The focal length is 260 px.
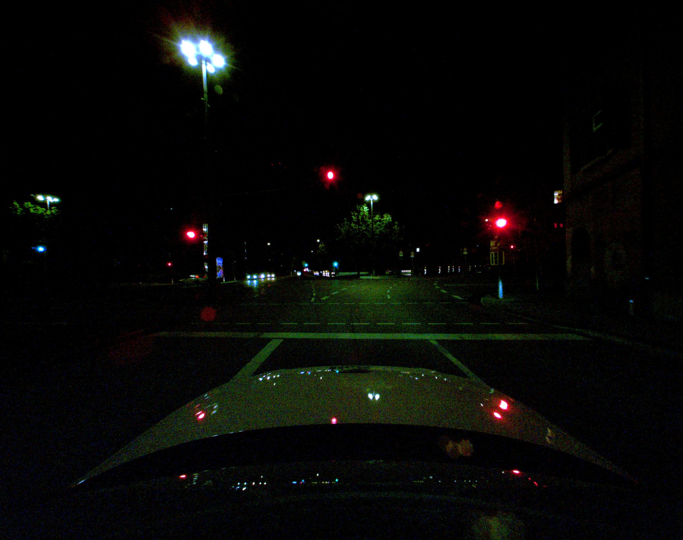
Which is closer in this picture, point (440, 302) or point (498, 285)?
point (440, 302)

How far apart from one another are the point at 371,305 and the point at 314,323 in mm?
3747

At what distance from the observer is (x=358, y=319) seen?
25.2 ft

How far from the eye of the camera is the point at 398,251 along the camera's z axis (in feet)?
148

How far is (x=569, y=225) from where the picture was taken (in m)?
9.93

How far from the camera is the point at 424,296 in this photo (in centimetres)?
1343

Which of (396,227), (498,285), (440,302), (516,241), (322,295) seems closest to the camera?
(440,302)

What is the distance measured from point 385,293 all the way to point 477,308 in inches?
254

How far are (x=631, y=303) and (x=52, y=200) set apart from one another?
182ft

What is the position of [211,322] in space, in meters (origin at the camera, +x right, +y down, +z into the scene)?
(-4.19, 1.65, 7.98)

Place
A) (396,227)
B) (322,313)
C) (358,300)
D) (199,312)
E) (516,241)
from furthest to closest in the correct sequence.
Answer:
1. (396,227)
2. (516,241)
3. (358,300)
4. (199,312)
5. (322,313)

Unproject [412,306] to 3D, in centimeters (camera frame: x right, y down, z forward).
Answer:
(264, 149, 1018)

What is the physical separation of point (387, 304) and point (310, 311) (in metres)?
3.27

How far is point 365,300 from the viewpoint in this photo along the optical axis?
12323 millimetres

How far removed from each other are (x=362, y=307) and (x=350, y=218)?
1403 inches

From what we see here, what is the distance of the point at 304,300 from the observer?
12.9 m

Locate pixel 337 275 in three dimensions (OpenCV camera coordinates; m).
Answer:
(-1.67, 1.28, 50.35)

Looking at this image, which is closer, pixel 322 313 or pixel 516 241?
pixel 322 313

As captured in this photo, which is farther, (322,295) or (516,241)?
(516,241)

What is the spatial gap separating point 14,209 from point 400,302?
26.3m

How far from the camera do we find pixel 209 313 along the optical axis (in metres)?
9.47

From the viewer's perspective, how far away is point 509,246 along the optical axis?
2902 cm

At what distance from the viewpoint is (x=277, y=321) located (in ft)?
25.4
